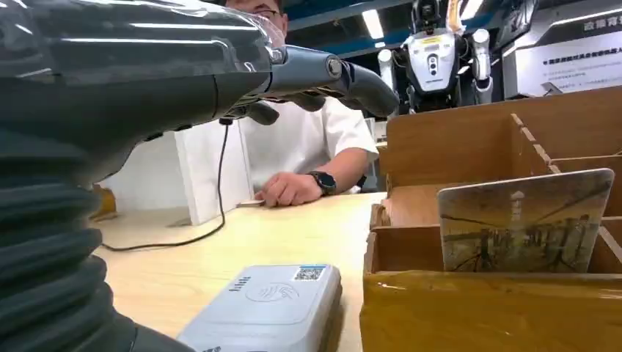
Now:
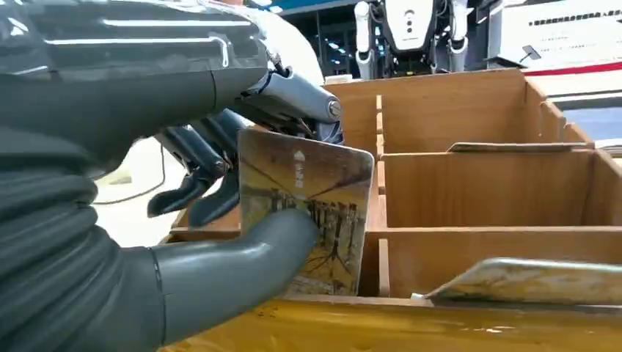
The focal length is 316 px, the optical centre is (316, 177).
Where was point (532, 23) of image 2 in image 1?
[546, 62]
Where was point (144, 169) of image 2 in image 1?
[202, 211]
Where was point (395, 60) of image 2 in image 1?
[420, 102]
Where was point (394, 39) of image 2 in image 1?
[419, 81]
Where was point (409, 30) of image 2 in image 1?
[433, 72]
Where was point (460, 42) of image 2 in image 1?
[486, 81]
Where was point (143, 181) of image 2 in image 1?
[201, 223]
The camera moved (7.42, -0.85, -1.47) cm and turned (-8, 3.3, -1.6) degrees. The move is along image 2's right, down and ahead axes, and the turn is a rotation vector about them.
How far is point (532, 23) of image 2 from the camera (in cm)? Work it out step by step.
In image 1: (546, 62)
Lens distortion: small
Without the rotation = (546, 62) rotated by (8, -3.3, 1.6) degrees = (536, 22)
Shift in x = 536 − 532 = 4 px, too small to triangulate
Depth ≈ 554.8 cm
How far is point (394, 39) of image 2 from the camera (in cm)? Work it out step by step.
In image 1: (419, 81)
Lens distortion: small
Without the rotation = (419, 81) rotated by (8, -3.3, 1.6) degrees = (407, 35)
Shift in x = 407 − 394 = 13 px
Pixels from centre = 407 − 316 = 91 px
Depth = (focal length × move right − pixels from centre × move ahead) / shift = (316 × 7.42 − 91 × (-1.47)) / 13 = (2344.72 − (-133.77)) / 13 = 2478.49 / 13 = 190.7 cm
